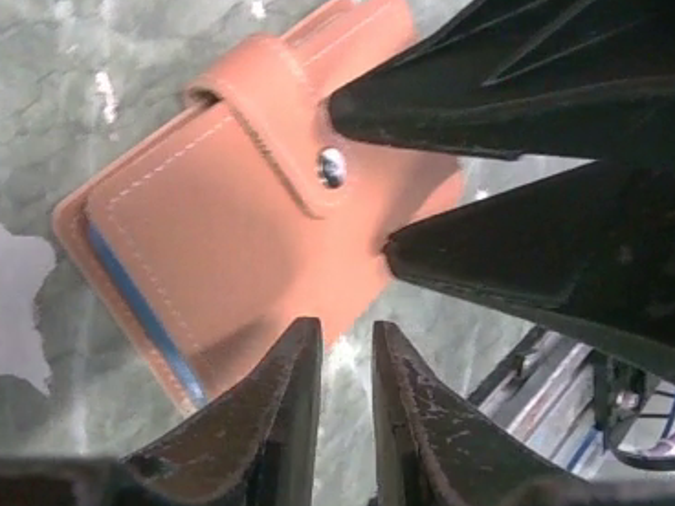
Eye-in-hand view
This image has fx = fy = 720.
Subtracting the depth of the spot at pixel (191, 285) from that of the spot at pixel (653, 413) gives 32.1 centimetres.
The spot at pixel (349, 275) and the spot at pixel (547, 455) differ in depth, and the closer of them is the spot at pixel (349, 275).
The scene depth at the spot at pixel (584, 81) is 13.0 centimetres.
Relative to the camera, the spot at pixel (637, 415) sits at a depth of 41.8 centimetres.
The actual distance between the spot at pixel (637, 415) and the spot at pixel (349, 275) is close to 30.2 centimetres.
